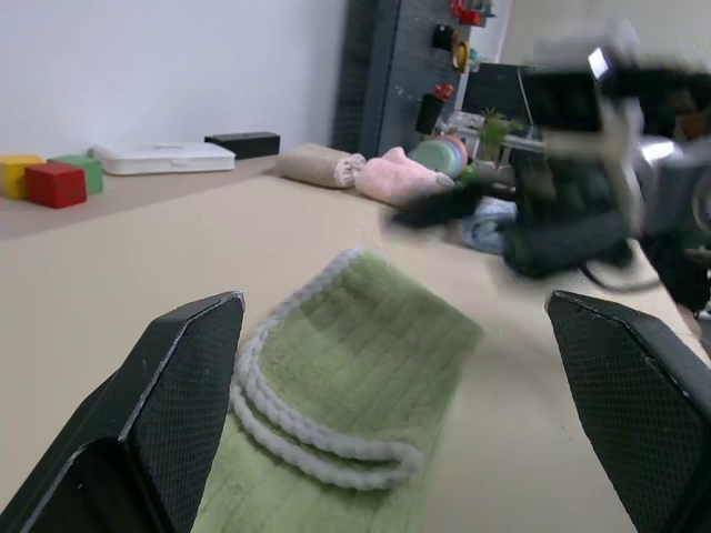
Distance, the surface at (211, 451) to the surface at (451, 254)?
45.0 centimeters.
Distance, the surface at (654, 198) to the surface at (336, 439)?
22.6 centimeters.
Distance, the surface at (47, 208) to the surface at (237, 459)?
41.9 centimeters.
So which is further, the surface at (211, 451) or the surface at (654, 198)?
The surface at (654, 198).
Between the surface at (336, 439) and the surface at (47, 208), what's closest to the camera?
The surface at (336, 439).
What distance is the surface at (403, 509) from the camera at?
18.9 centimeters.
